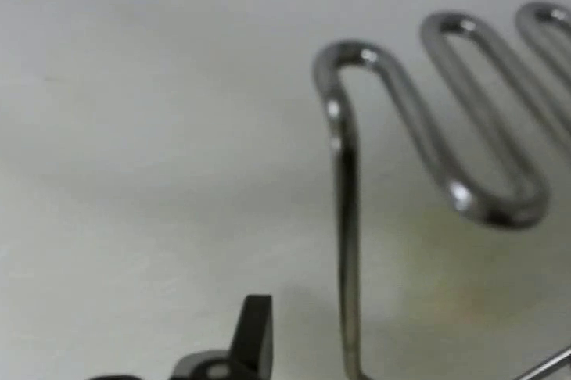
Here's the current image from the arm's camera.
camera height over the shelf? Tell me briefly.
The camera is at 12.3 cm.

